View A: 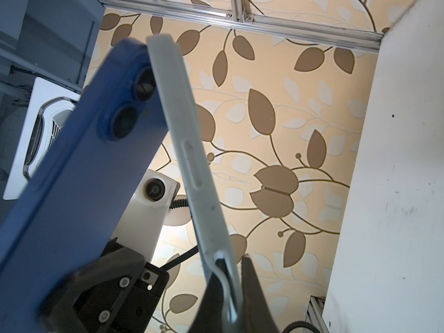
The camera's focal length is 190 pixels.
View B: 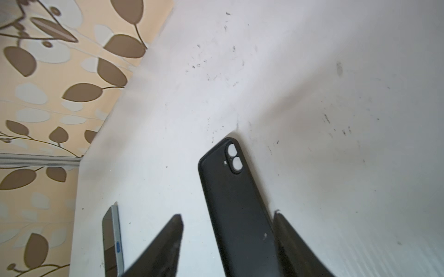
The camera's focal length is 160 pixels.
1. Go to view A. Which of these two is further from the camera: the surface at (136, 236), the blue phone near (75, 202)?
the surface at (136, 236)
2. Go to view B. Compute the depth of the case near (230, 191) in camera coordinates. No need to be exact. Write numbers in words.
seven inches
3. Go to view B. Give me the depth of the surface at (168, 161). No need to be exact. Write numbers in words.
eleven inches
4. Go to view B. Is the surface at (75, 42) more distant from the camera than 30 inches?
nope
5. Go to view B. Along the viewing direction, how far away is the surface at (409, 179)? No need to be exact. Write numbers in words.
four inches
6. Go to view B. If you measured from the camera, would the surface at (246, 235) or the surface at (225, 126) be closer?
the surface at (246, 235)
